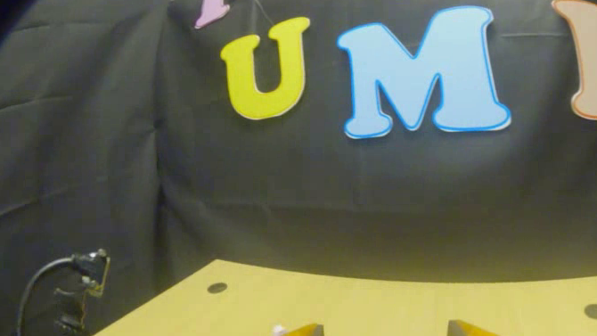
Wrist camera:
<question>I'd like the distance from the camera to the spot at (557, 288).
[1] 20 in
[2] 33 in
[3] 13 in
[4] 8 in</question>
<answer>3</answer>
<question>Can you tell how far the spot at (407, 5) is from the camera?
[1] 12 in
[2] 20 in</question>
<answer>2</answer>
<question>Report the depth value at the spot at (393, 244).
[1] 47 in
[2] 23 in</question>
<answer>2</answer>
<question>Depth reading at the spot at (146, 148)?
[1] 63 in
[2] 38 in
[3] 176 in
[4] 106 in</question>
<answer>2</answer>
<question>In this image, which is closer: the spot at (178, 311) or the spot at (333, 222)?
[1] the spot at (178, 311)
[2] the spot at (333, 222)</question>
<answer>1</answer>
<question>Tell me the distance from the viewpoint to the spot at (580, 150).
[1] 26 in
[2] 13 in</question>
<answer>2</answer>
<question>What is the direct line distance between the spot at (393, 244) and the spot at (333, 222)?
[1] 6 in
[2] 1 in
[3] 2 in
[4] 3 in</question>
<answer>1</answer>
